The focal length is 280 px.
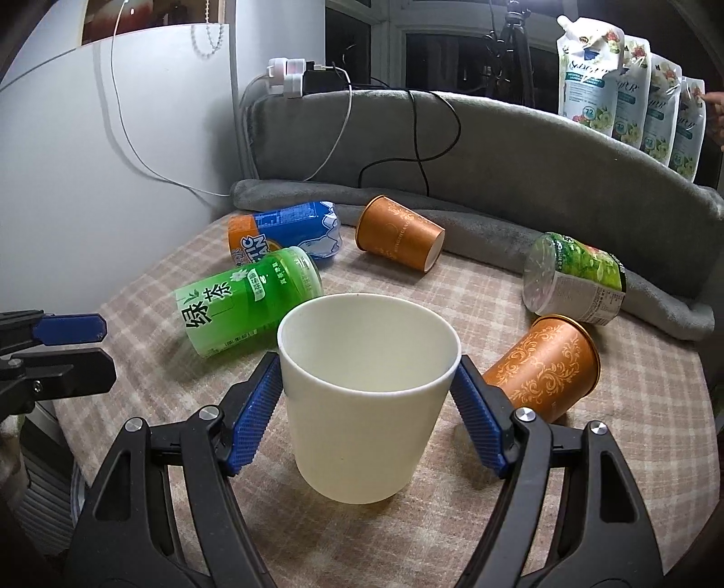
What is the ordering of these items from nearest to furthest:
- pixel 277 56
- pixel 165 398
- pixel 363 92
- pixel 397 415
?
1. pixel 397 415
2. pixel 165 398
3. pixel 363 92
4. pixel 277 56

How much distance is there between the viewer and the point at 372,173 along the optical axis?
0.376m

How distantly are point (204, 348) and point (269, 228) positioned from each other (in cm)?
14.7

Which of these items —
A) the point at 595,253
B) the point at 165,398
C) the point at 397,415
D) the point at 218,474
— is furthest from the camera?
the point at 595,253

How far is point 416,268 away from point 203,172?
424 mm

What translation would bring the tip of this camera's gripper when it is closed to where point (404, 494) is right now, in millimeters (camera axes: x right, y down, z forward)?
(23, 86, 0)

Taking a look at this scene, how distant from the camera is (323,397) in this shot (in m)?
0.080

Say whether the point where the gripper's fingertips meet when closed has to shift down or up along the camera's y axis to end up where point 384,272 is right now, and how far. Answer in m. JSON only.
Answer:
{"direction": "up", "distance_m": 0.051}

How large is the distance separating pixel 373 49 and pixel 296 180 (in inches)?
32.36

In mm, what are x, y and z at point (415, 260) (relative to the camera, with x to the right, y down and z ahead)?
(53, -27, 285)

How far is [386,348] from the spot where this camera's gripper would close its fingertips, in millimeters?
15

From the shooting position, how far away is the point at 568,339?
0.139 meters

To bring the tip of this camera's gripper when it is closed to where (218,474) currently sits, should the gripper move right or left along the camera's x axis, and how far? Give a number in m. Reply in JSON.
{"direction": "left", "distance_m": 0.036}

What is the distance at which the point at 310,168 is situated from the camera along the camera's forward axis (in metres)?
0.423

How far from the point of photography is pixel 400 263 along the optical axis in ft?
1.049

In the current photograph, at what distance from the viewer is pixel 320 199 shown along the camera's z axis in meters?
0.387

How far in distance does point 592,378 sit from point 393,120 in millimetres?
351

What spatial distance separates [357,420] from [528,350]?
4.91 inches

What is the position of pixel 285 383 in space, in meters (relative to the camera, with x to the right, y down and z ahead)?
(-0.029, 0.036, 0.097)

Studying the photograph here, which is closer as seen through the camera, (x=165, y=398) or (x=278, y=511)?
(x=278, y=511)

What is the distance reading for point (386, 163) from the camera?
0.357m

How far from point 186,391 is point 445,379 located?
200 millimetres

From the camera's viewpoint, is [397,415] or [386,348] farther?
[386,348]

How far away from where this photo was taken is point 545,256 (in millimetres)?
218

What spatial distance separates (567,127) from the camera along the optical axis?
0.709 feet

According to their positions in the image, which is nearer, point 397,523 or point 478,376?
point 478,376

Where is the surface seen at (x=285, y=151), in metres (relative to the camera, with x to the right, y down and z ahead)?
(-0.133, -0.229, 0.423)
